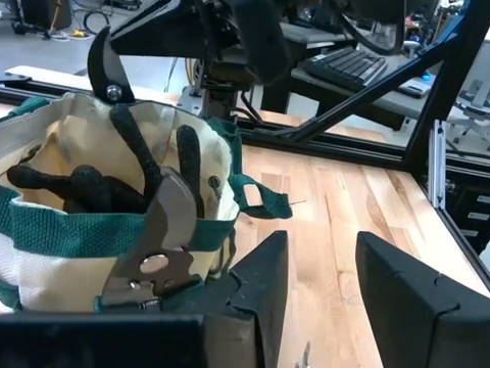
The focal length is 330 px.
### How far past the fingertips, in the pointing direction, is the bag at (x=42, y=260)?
Around 0.021 m forward.

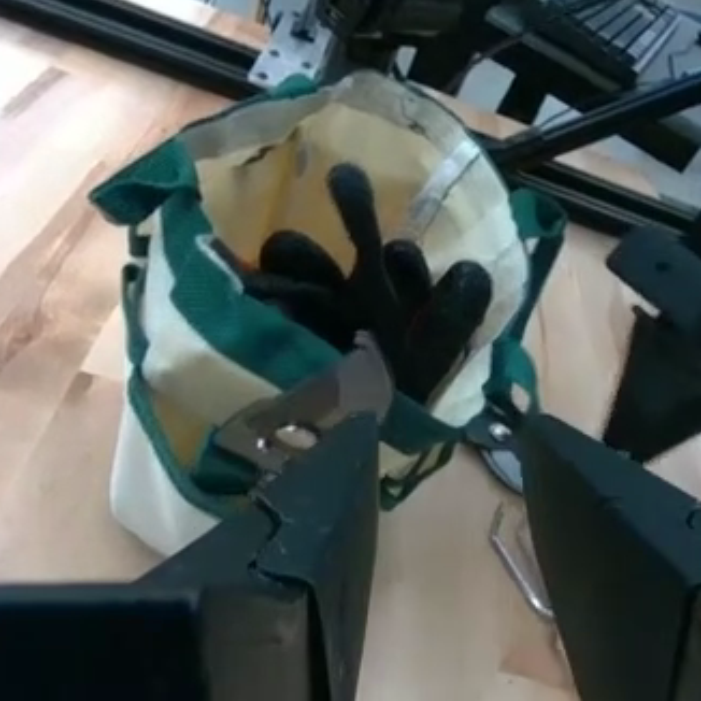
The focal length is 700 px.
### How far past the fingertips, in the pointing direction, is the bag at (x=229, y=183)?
Around 0.148 m forward.

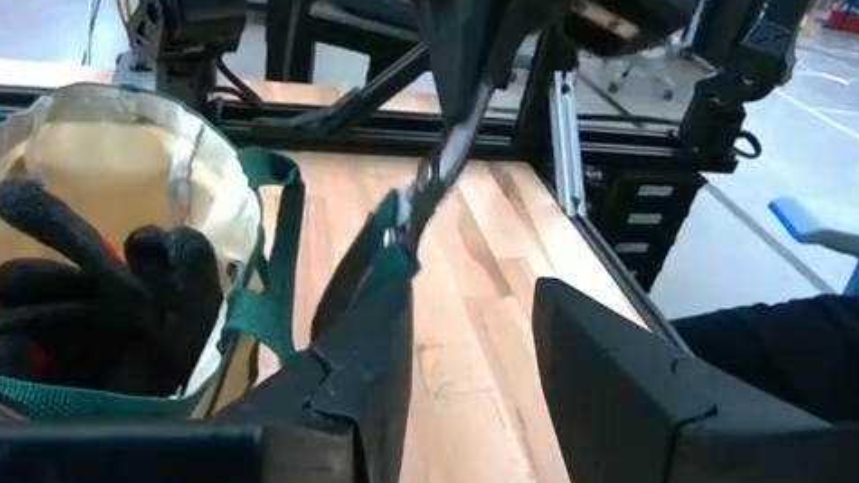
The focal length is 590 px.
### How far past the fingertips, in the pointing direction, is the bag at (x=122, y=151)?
Around 0.139 m forward.

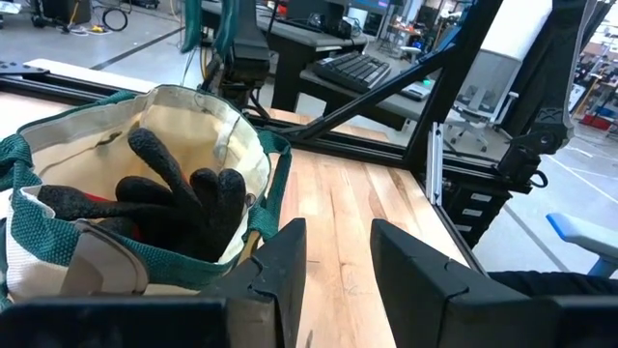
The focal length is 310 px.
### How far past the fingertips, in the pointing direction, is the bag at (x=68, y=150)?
Around 0.074 m forward.

